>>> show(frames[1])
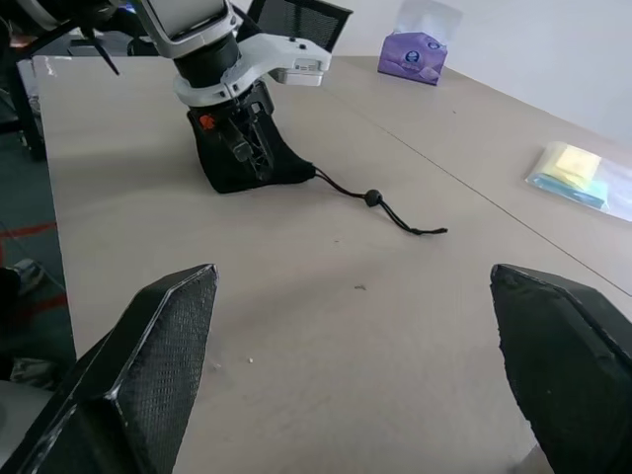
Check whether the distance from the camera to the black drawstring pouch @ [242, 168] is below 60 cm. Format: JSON {"value": true}
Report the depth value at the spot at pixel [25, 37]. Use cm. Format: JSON {"value_cm": 28.7}
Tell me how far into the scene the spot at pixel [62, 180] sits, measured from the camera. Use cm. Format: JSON {"value_cm": 33.1}
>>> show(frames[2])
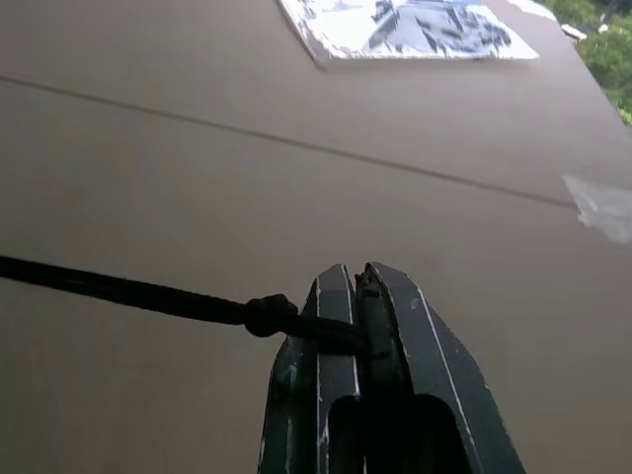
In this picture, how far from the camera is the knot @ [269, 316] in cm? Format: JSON {"value_cm": 7.3}
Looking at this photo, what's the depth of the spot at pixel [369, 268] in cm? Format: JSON {"value_cm": 9.4}
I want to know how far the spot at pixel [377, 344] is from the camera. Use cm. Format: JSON {"value_cm": 6.9}
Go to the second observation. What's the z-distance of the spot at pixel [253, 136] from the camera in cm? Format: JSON {"value_cm": 29.7}
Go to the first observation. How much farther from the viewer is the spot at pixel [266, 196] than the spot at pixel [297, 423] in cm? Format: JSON {"value_cm": 15.2}
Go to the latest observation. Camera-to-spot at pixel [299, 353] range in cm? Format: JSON {"value_cm": 6.8}
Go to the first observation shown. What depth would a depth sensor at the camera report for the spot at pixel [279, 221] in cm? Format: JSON {"value_cm": 33.2}
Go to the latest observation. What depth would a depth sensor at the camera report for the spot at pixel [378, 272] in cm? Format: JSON {"value_cm": 8.8}
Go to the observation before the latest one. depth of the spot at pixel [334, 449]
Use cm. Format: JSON {"value_cm": 19.6}
